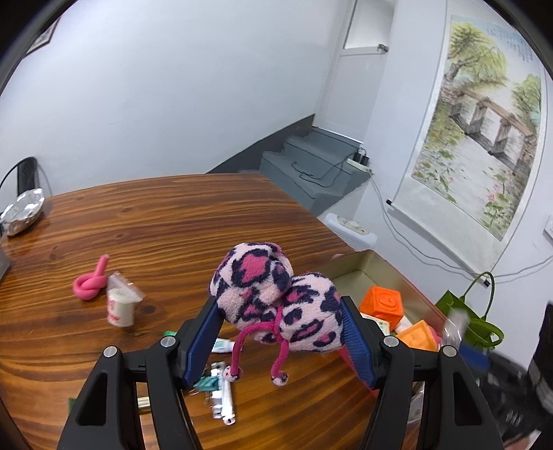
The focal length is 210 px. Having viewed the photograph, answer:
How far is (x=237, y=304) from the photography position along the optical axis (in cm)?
10.3

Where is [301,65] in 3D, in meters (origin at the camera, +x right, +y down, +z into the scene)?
(0.202, -1.619, 1.434)

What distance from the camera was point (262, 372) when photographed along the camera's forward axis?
0.719 feet

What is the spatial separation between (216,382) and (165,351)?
0.164 metres

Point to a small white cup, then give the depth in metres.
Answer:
(120, 306), 0.192 metres

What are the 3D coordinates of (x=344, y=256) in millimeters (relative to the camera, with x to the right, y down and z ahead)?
(112, 23, 353)

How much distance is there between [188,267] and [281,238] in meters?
0.209

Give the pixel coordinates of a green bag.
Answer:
[476,333]

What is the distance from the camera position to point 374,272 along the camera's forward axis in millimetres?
390

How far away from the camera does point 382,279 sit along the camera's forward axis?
0.377m

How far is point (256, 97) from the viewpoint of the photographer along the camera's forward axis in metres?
1.507

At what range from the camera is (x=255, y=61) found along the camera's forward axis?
1.278 metres

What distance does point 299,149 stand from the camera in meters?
1.751

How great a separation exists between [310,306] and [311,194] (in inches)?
50.60

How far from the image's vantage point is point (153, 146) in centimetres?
138.5

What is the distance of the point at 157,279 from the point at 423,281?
4.258 ft

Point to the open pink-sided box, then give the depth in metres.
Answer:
(366, 273), 0.407 metres

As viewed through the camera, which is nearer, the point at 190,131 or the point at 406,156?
the point at 406,156

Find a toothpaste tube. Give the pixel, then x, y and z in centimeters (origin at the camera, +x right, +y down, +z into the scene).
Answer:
(221,345), at (-6.9, 12.1, 22.5)

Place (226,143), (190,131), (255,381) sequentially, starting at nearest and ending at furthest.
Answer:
(255,381) → (190,131) → (226,143)

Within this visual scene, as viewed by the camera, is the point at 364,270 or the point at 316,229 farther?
the point at 316,229

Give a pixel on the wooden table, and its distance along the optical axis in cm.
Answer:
(155,221), 40.8 cm

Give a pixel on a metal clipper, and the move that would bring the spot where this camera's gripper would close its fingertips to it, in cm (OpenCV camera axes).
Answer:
(223, 397), offset (-5.9, 12.8, 4.5)
